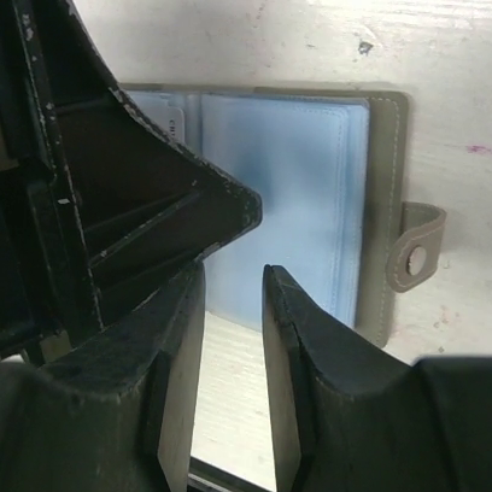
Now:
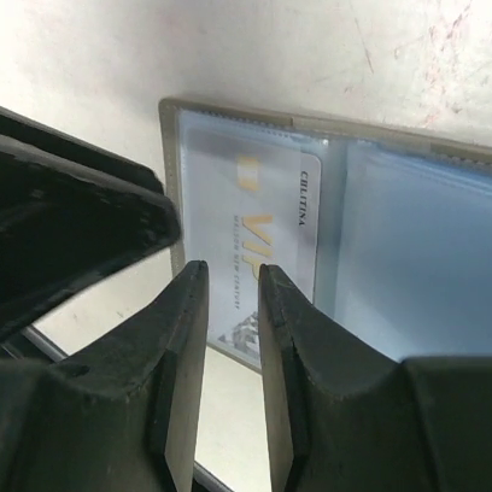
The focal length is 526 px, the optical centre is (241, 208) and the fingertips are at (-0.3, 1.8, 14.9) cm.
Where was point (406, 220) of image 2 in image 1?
[244, 140]
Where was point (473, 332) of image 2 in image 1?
[296, 211]
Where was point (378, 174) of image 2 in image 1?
[222, 111]
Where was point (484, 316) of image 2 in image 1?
[299, 196]
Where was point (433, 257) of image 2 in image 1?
[263, 162]
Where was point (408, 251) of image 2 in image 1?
[247, 162]
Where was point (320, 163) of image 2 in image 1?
[182, 112]
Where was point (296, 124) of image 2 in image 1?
[162, 88]
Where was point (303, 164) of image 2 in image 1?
[170, 114]
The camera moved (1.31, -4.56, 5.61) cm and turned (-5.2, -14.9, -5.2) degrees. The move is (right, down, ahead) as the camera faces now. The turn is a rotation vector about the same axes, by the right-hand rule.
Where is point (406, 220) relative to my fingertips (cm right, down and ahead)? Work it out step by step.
Match in image 1: (244, 140)
Lens distortion: small
Without the rotation = (244, 140) rotated by (5.2, 14.9, 5.2) degrees = (394, 94)
Disparity in y = 94 - 220 = -126 px
Pixels from centre = 94 - 208 = -114 px
Depth = (focal length * move down - pixels from centre * move ahead) / disparity = (526 * (-4.56) - (-114) * 5.61) / (-126) = (-2398.56 - (-639.54)) / (-126) = -1759.02 / (-126) = 14.0 cm
Right of the camera = (x - centre x) * depth / focal length = (406 - 241) * 14.0 / 526 = 4.4 cm
Down from the camera = (y - centre y) * depth / focal length = (220 - 208) * 14.0 / 526 = 0.3 cm
From the fingertips = (right, down, depth) - fingertips = (4.4, 0.3, 14.0) - (-0.3, 1.8, 14.9) = (4.7, -1.5, -0.9) cm
If I closed now, would that point be between the fingertips? maybe
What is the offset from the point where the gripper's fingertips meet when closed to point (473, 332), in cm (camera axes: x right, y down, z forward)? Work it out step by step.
Match in image 1: (296, 211)
Lens distortion: small
Without the rotation = (296, 211) rotated by (5.2, 14.9, 5.2) degrees = (444, 173)
Disparity in y = 173 - 332 = -159 px
Pixels from centre = 173 - 208 = -35 px
Depth = (focal length * move down - pixels from centre * move ahead) / disparity = (526 * (-4.56) - (-35) * 5.61) / (-159) = (-2398.56 - (-196.35)) / (-159) = -2202.21 / (-159) = 13.9 cm
Right of the camera = (x - centre x) * depth / focal length = (473 - 241) * 13.9 / 526 = 6.1 cm
Down from the camera = (y - centre y) * depth / focal length = (332 - 208) * 13.9 / 526 = 3.3 cm
From the fingertips = (right, down, depth) - fingertips = (6.1, 3.3, 13.9) - (-0.3, 1.8, 14.9) = (6.4, 1.5, -1.0) cm
If I closed now, would that point be between the fingertips? no
